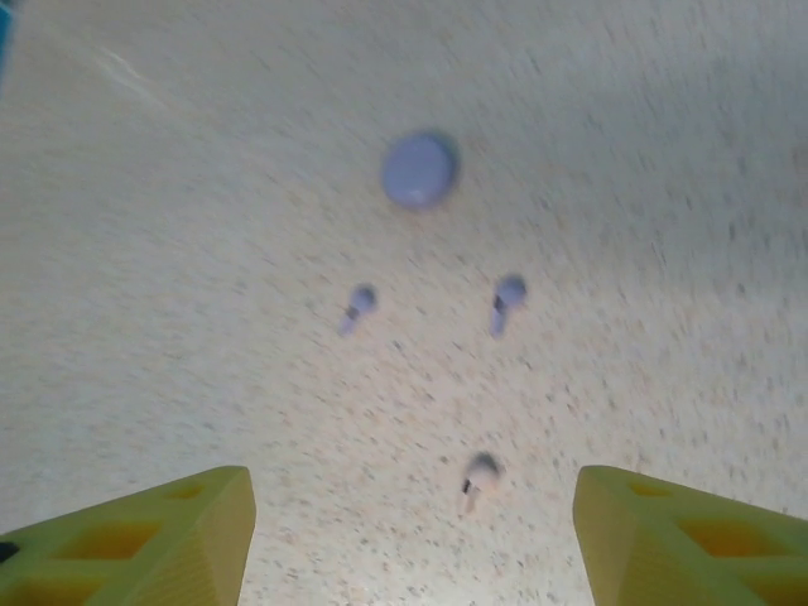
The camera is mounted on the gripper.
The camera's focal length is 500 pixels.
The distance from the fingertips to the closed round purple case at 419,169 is 24.8 cm.
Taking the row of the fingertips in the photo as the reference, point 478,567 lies below it.
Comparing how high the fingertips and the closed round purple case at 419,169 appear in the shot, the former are lower.
